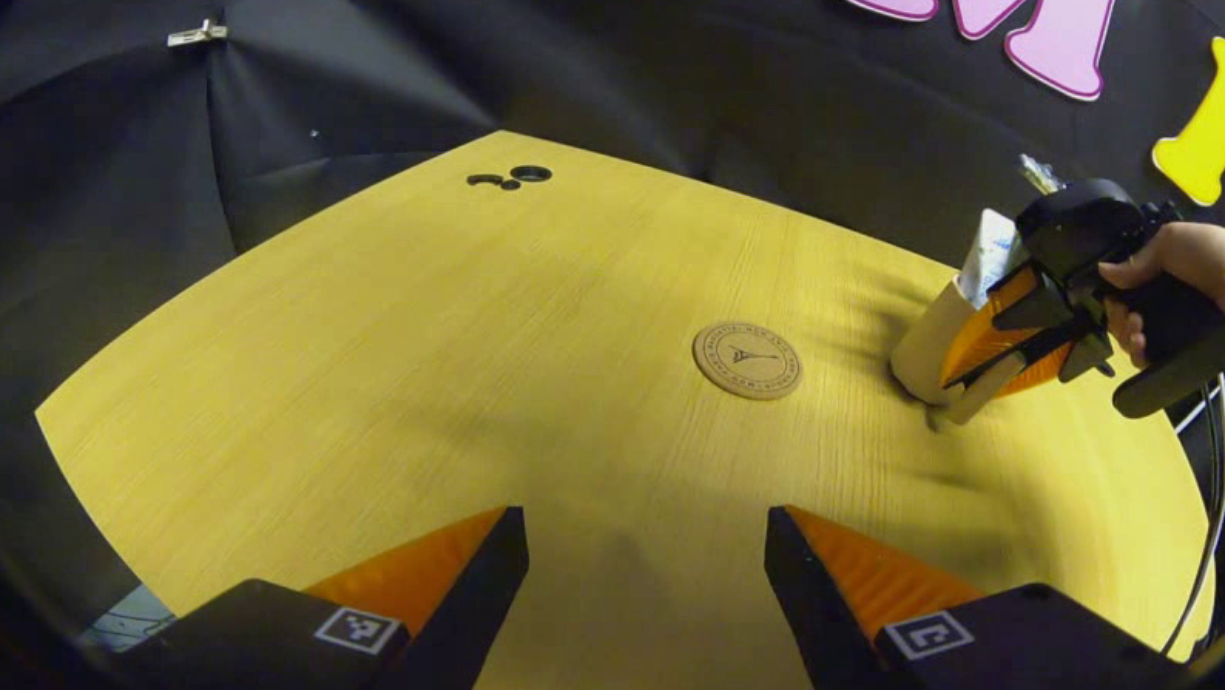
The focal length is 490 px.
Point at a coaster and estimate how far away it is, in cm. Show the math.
Position in the image: (749, 360)
Opposite edges: (692, 342), (801, 378)
Span in the image = √((801 - 692)² + (378 - 342)²) = 115 px
Actual span ≈ 9.1 cm
Depth = focal length × actual span / span in the image = 490 × 9.1 / 115 = 38.8 cm
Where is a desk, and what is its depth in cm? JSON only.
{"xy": [533, 383], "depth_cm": 31.5}
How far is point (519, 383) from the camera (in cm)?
31.3
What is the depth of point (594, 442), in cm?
28.4
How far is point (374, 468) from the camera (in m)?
0.23
